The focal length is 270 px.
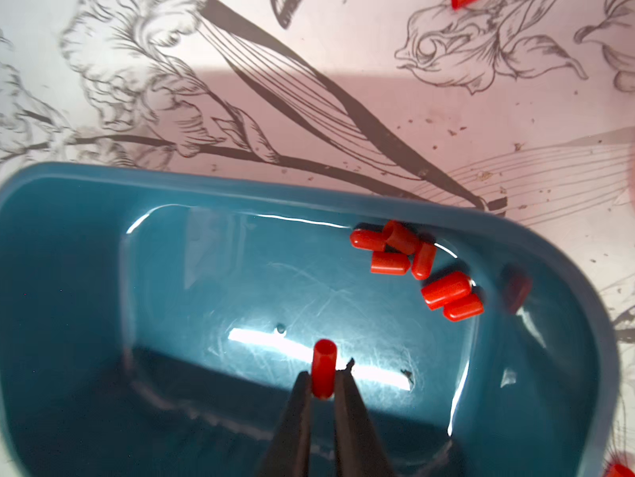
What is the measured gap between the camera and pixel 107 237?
0.549 ft

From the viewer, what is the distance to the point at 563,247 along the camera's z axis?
129mm

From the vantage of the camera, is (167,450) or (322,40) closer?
(322,40)

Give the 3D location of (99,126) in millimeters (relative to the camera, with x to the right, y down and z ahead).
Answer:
(-141, -68, 175)

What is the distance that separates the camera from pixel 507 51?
0.12 metres

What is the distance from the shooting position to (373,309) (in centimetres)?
15.1

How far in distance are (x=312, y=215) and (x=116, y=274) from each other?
13.7cm

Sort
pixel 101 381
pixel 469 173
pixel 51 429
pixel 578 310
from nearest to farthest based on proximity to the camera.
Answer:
pixel 578 310
pixel 469 173
pixel 51 429
pixel 101 381

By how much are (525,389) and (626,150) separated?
0.361ft

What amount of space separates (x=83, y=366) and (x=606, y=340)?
25.2 centimetres

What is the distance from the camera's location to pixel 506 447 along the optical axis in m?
0.12

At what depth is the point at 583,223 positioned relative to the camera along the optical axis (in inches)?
4.95

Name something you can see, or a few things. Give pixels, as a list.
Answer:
- storage box [196,182]

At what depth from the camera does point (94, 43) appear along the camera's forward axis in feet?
0.55

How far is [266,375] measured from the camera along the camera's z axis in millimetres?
173

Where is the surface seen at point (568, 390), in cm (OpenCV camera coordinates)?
(8.1, 4.6, 8.6)

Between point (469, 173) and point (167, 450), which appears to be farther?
point (167, 450)

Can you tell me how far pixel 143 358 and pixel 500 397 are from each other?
21.8 centimetres
